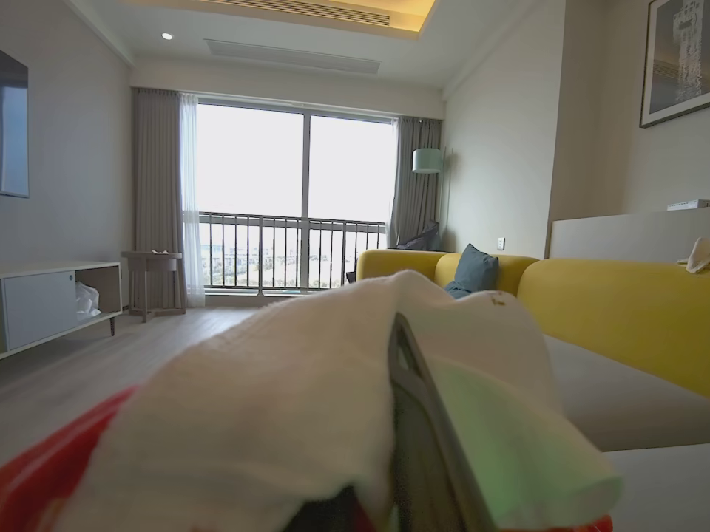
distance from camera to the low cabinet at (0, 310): 1.521 metres.
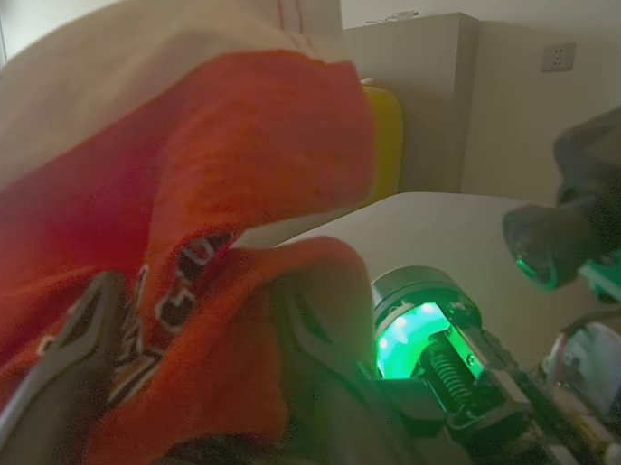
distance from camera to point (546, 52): 1.654 metres.
